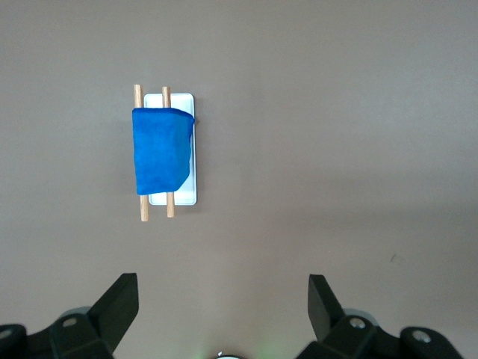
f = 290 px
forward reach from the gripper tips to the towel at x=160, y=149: 36.3 cm.
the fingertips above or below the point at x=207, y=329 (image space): Above.
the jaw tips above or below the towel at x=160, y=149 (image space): Below.
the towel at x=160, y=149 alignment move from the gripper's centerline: Left 13.4 cm, then up 9.1 cm.
